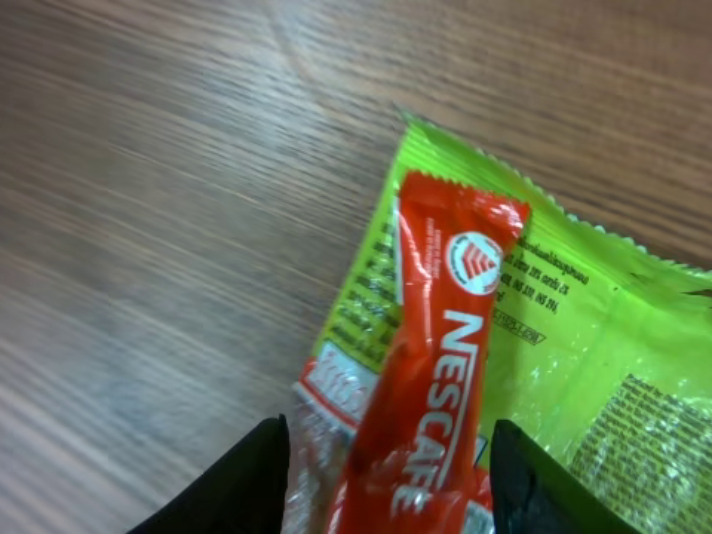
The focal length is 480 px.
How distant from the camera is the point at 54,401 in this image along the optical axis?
0.179 meters

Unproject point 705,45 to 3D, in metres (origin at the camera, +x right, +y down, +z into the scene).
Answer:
(0.088, -0.056, 0.115)

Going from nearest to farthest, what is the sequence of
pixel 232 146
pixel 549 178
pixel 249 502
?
pixel 249 502
pixel 549 178
pixel 232 146

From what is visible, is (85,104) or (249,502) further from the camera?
(85,104)

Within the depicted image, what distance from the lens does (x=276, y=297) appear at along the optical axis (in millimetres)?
151

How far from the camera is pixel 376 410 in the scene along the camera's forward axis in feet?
0.349

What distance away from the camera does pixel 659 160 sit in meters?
0.118

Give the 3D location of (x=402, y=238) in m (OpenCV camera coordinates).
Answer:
(0.011, -0.006, 0.108)

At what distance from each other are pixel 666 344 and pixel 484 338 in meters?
0.045

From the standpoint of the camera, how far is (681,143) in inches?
4.59

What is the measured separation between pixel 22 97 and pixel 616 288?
8.15 inches

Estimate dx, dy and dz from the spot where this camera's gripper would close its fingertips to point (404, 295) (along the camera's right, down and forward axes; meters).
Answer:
(0.005, -0.028, 0.013)

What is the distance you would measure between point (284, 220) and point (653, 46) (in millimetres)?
112

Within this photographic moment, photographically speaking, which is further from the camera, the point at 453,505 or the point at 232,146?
the point at 232,146

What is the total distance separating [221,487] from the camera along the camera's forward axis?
0.067m

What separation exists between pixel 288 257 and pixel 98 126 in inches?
3.33

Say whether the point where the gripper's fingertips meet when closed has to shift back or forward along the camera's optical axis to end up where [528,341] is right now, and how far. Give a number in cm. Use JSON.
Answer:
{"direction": "forward", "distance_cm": 2.2}

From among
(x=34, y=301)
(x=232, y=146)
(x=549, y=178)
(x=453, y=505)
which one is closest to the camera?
(x=453, y=505)

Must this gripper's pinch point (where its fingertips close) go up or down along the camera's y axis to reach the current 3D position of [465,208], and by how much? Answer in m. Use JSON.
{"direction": "up", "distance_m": 0.049}

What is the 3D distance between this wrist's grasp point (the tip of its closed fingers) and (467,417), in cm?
2.1

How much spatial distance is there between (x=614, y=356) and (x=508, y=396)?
0.027 meters

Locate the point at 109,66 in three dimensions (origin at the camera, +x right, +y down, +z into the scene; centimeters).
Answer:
(-8.4, -6.9, 17.0)

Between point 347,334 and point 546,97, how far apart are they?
83 mm

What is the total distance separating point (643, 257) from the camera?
0.107 m

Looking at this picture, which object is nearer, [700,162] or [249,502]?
[249,502]

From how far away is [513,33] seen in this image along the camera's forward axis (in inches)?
5.07

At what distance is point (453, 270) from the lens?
0.105m
